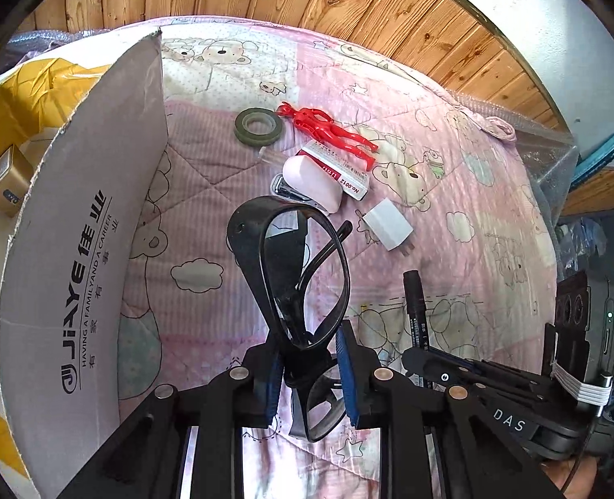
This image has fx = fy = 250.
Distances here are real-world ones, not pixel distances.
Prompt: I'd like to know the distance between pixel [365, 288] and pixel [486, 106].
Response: 55.6 centimetres

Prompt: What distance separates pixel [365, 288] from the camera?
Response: 21.2 centimetres

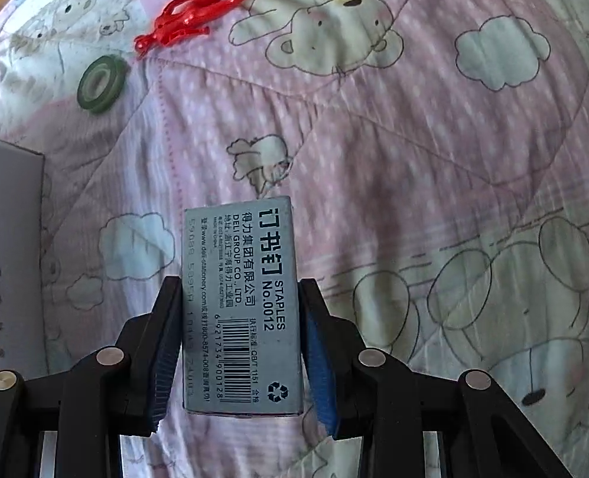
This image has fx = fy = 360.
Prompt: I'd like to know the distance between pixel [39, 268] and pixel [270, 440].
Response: 22.3 centimetres

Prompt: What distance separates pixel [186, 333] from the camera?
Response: 10.6 centimetres

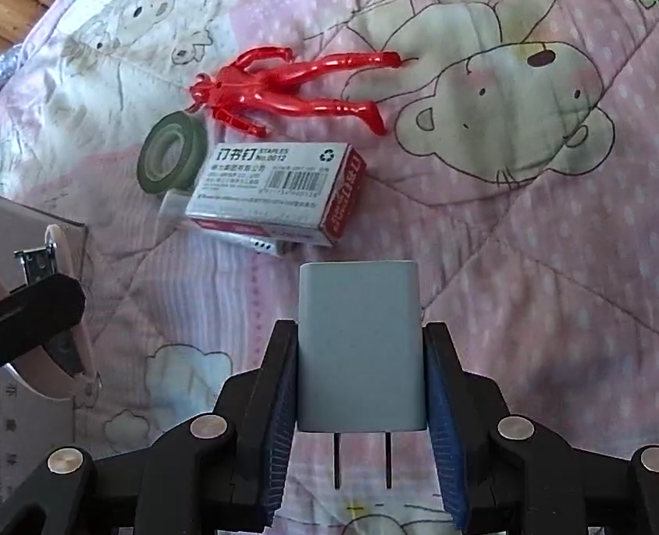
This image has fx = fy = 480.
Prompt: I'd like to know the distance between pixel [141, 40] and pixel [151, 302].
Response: 19.9 centimetres

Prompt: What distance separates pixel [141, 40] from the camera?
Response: 30.5 centimetres

